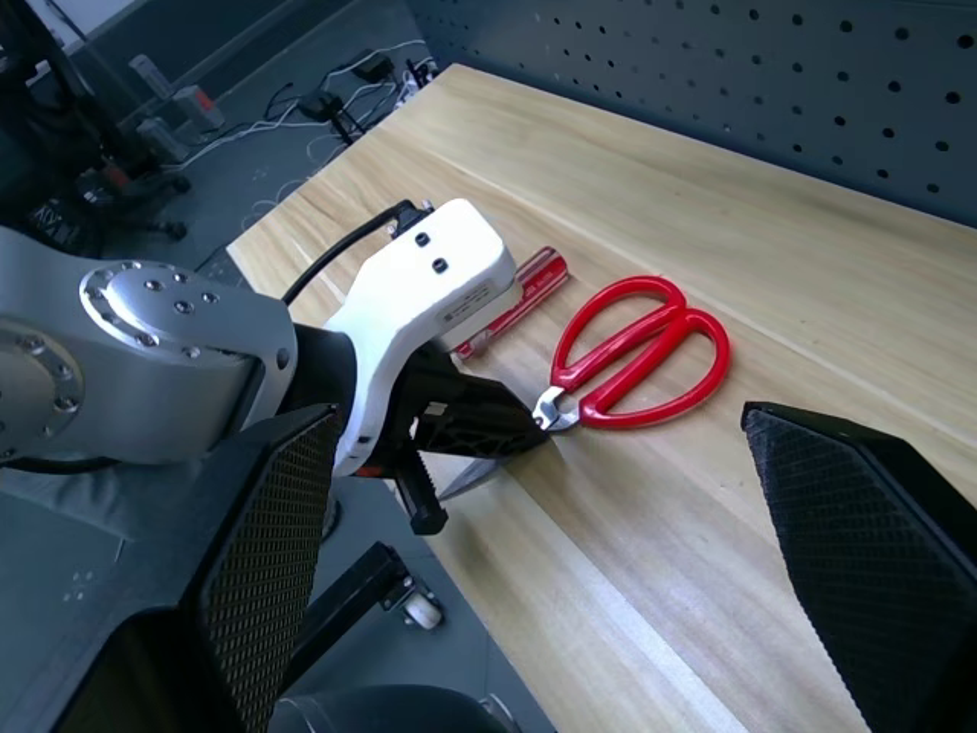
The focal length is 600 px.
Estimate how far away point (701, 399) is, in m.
0.276
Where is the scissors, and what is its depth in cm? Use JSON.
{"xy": [673, 321], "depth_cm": 30.4}
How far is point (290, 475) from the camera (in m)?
0.082
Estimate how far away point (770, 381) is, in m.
0.272
